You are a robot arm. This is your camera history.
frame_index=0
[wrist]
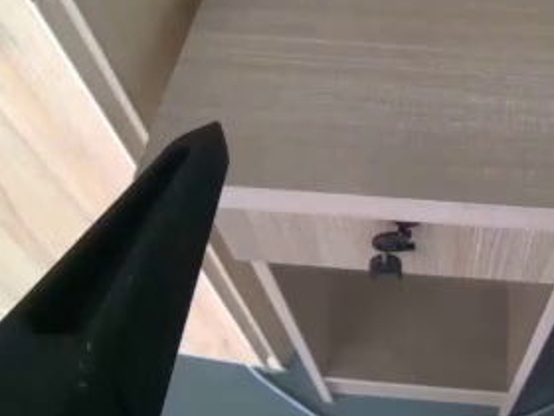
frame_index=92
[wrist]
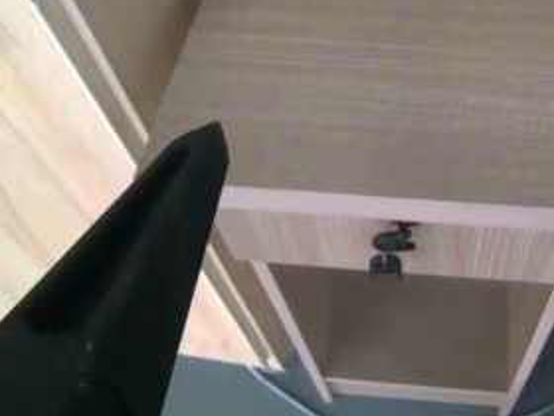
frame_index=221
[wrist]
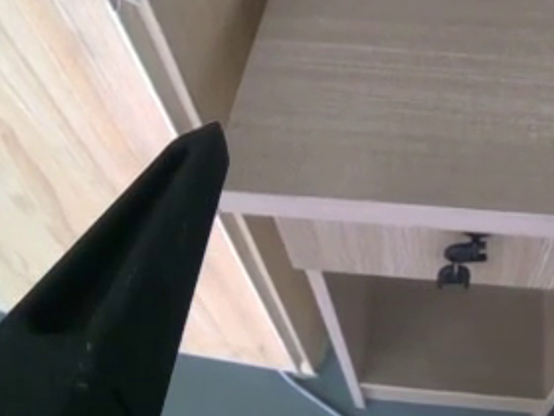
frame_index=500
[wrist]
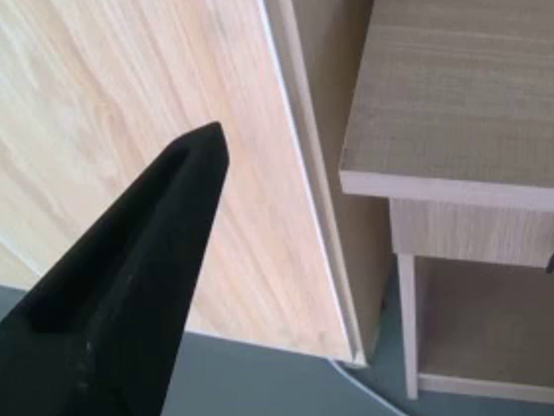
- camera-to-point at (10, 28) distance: 489 mm.
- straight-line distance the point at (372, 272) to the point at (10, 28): 533 mm.
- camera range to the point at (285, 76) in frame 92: 462 mm.
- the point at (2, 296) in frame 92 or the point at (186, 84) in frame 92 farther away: The point at (2, 296) in frame 92.
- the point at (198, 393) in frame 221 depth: 1092 mm.
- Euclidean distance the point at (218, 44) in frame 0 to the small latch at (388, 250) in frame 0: 193 mm.
